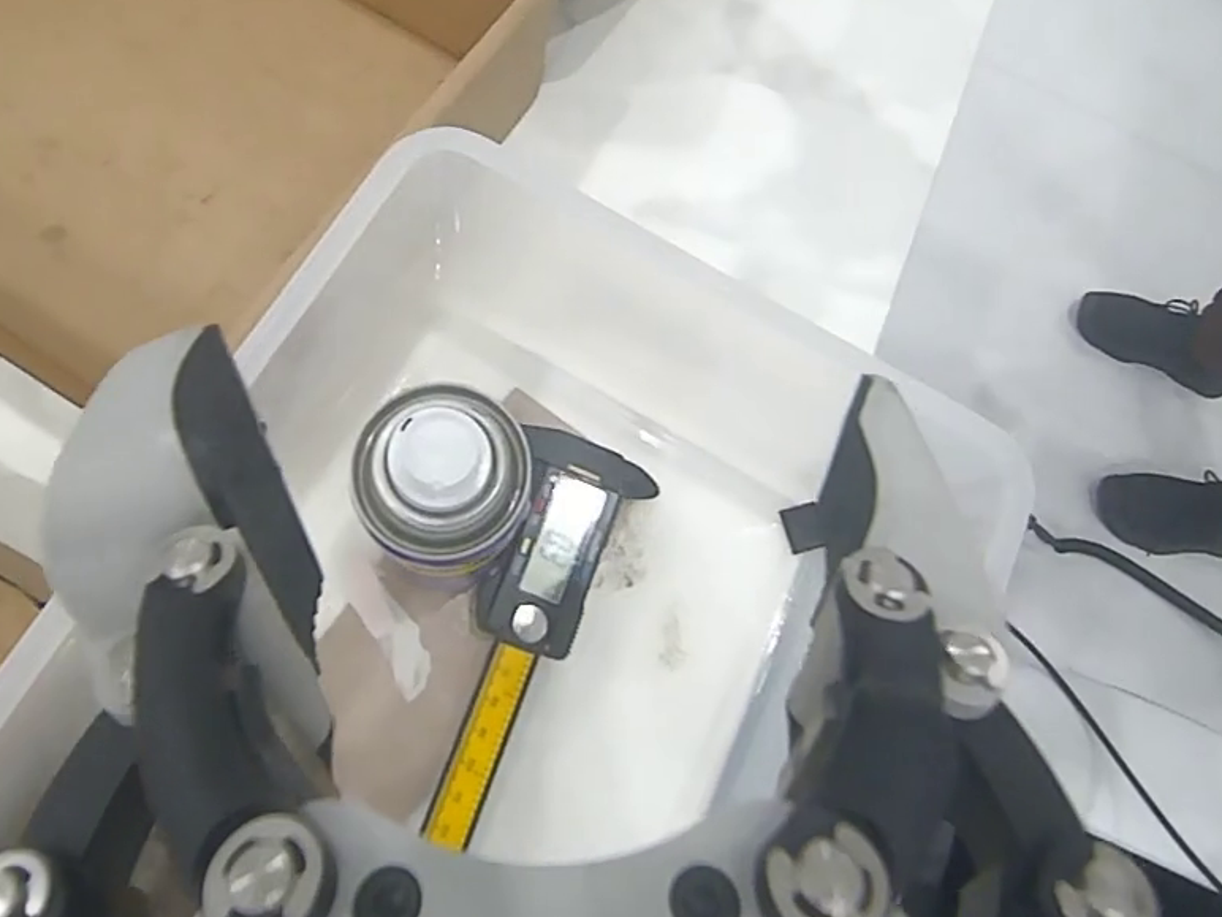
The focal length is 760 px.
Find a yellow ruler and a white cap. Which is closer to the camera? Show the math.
Yellow ruler: pixel (472, 767), depth ≈ 23.9 cm
White cap: pixel (437, 453), depth ≈ 16.9 cm
Compare the depths: 16.9 < 23.9
Answer: white cap
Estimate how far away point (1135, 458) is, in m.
1.100
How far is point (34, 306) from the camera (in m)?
0.278
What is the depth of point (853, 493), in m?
0.110
